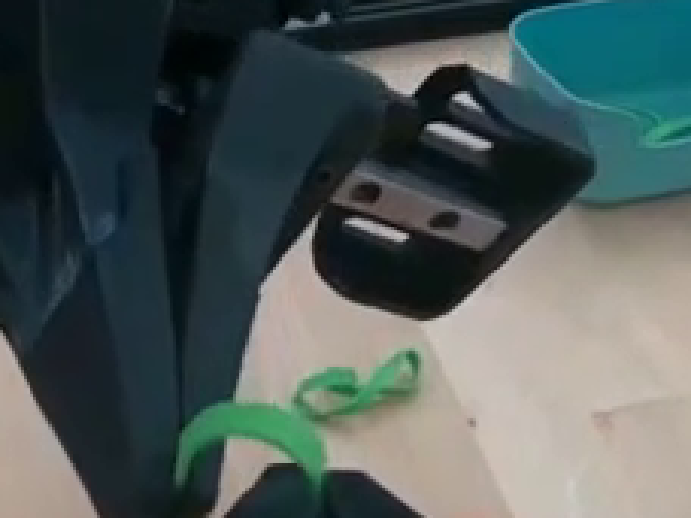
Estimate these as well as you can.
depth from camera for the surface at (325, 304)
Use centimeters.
about 43.9 cm
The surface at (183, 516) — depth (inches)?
about 4.7 in
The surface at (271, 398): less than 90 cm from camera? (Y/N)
Y
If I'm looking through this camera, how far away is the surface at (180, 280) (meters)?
about 0.137 m
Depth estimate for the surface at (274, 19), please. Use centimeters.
about 17.9 cm
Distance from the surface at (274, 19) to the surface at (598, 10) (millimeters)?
about 392 mm
